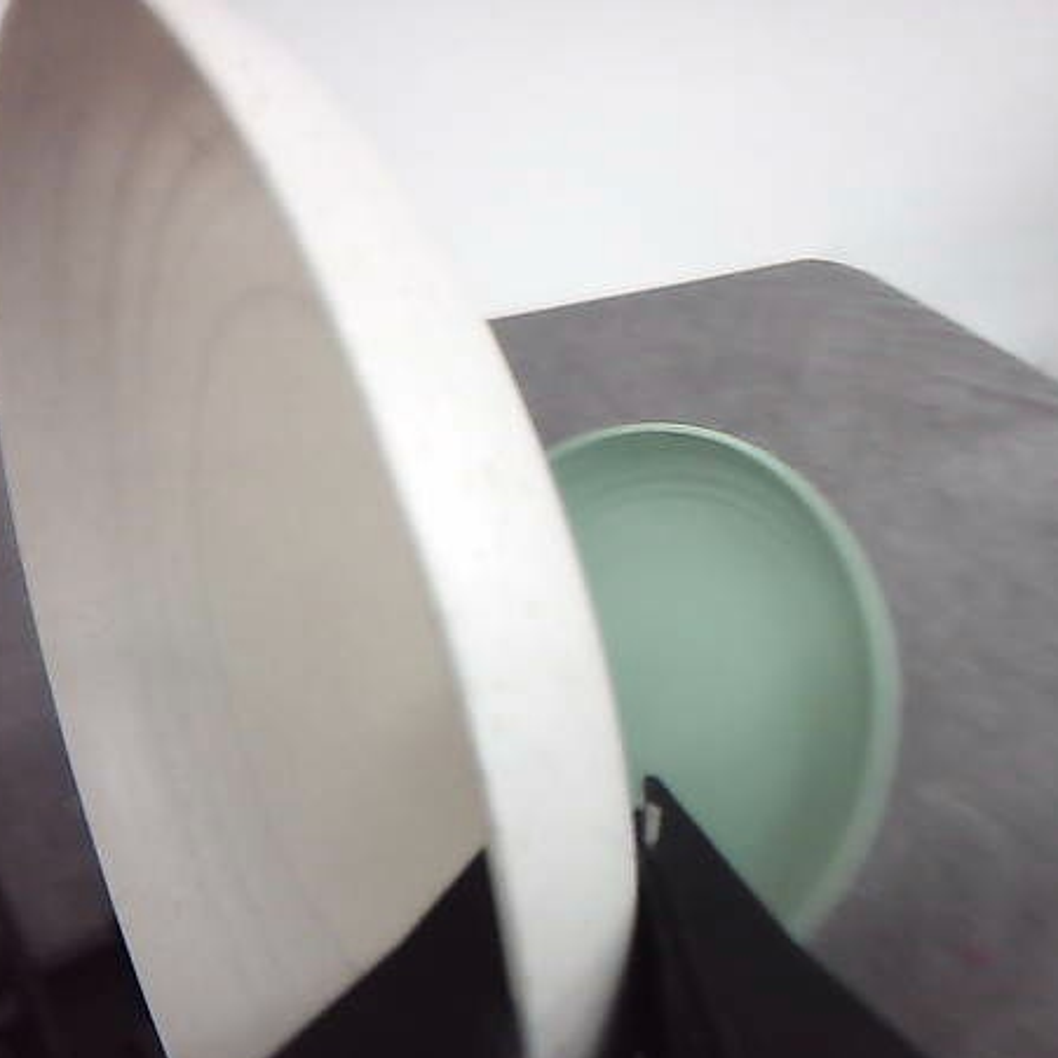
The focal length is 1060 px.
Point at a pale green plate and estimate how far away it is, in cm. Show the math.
Location: (735, 587)
Endpoints: (691, 429), (820, 921)
Apparent span = √((820 - 691)² + (921 - 429)²) = 509 px
Real span ≈ 17.1 cm
Distance from the camera = focal length × real span / apparent span = 1060 × 17.1 / 509 = 35.6 cm
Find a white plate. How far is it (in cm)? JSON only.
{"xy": [313, 611], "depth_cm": 18.1}
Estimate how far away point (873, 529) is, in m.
0.67
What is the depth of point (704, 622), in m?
0.39
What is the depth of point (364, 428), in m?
0.15
